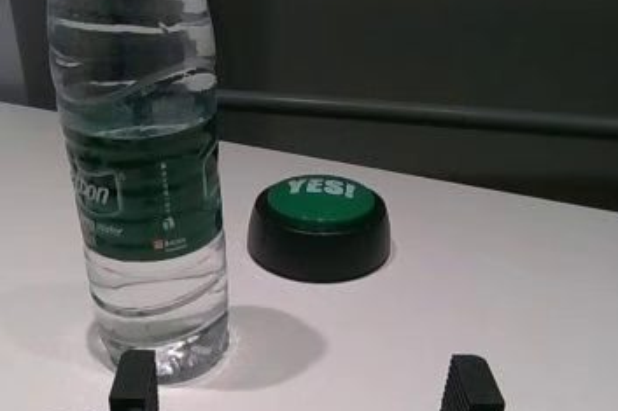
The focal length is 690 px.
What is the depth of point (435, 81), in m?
0.906
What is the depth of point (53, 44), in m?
0.252
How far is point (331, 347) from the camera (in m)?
0.348
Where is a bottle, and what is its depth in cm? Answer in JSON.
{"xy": [130, 27], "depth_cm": 24.1}
